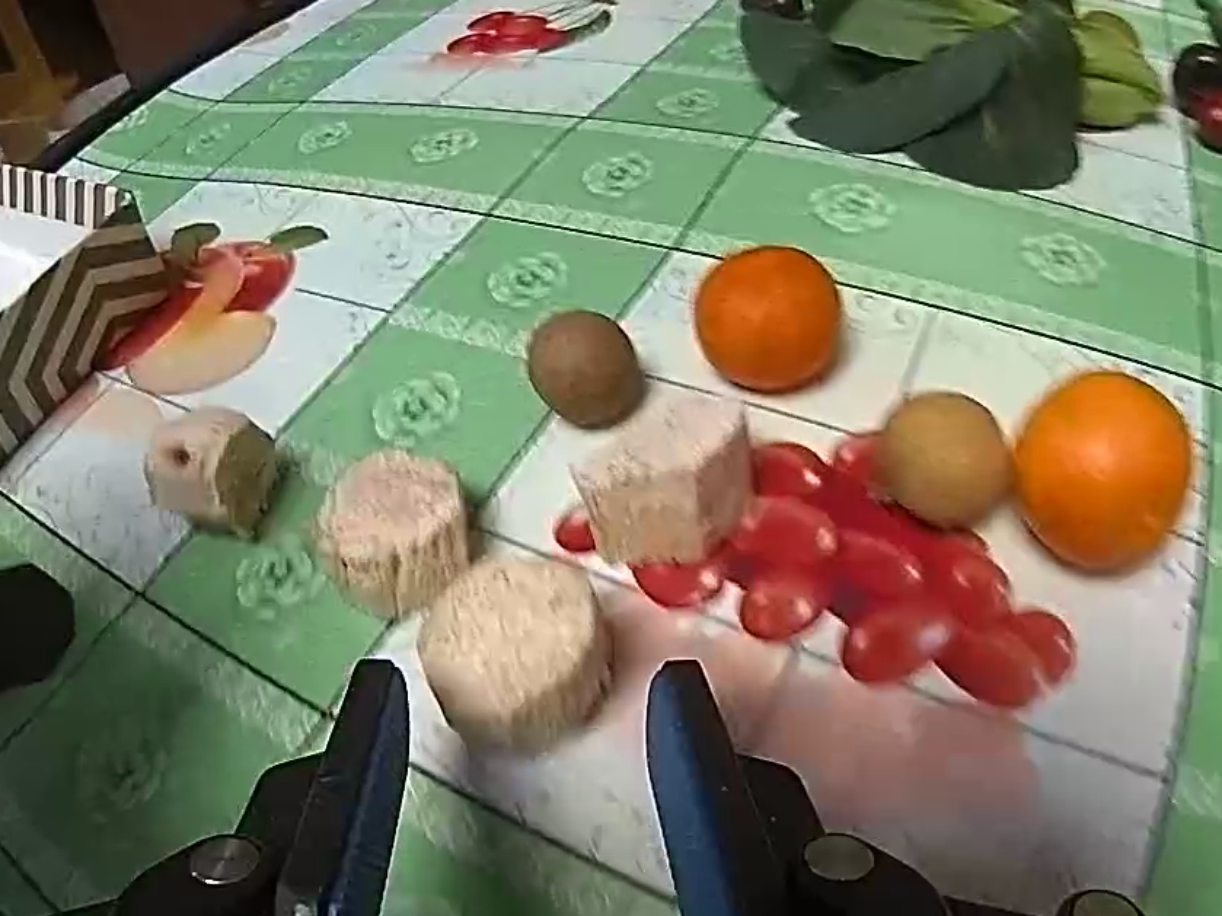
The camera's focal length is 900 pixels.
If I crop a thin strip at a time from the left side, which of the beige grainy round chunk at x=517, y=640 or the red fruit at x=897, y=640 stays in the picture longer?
The red fruit
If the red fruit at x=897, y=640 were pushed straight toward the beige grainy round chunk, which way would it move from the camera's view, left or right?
Left
